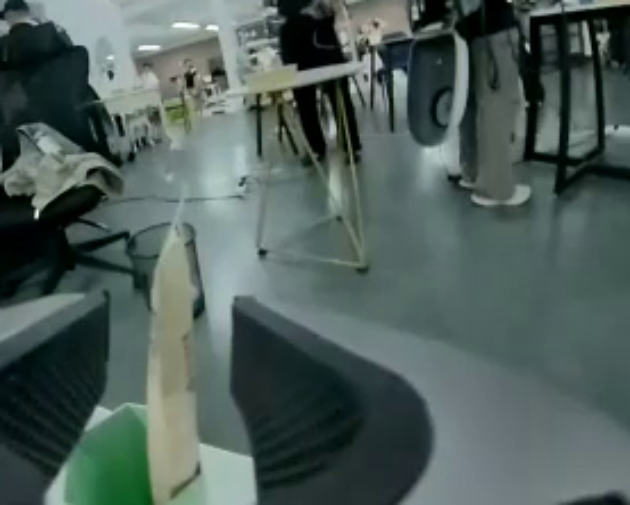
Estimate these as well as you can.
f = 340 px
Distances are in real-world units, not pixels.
1. Calculate the distance from pixel (117, 324) to pixel (324, 155).
Roughly 1.83 metres
2. Has pixel (469, 162) got more than 3 metres of space between it and the camera? Return a boolean.
False
3. Would you say pixel (128, 421) or pixel (249, 249) is farther from the camera?
Pixel (249, 249)
4. distance camera pixel (324, 155)
Roughly 2.47 metres
5. Estimate the distance that separates pixel (249, 249) and pixel (469, 162).
Roughly 1.05 metres
6. If you measured straight from pixel (403, 123) to pixel (128, 421) with a ruler, what would you get?
Roughly 3.07 metres
